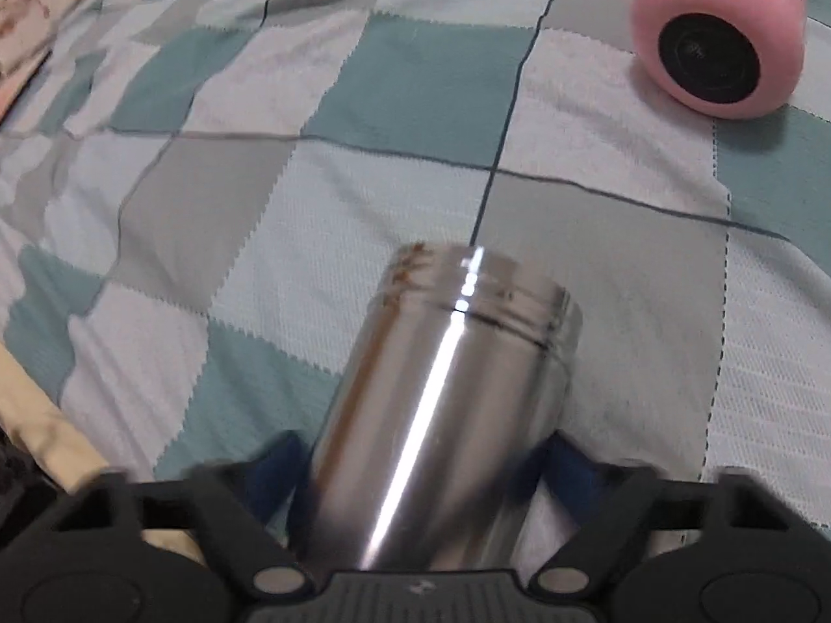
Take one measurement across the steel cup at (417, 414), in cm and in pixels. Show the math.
Actual span ≈ 5.0 cm
Edges: (338, 384), (528, 457)
Span in the image = √((528 − 338)² + (457 − 384)²) = 204 px
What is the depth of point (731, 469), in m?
0.138
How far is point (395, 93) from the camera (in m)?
0.238
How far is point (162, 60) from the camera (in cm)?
31.6
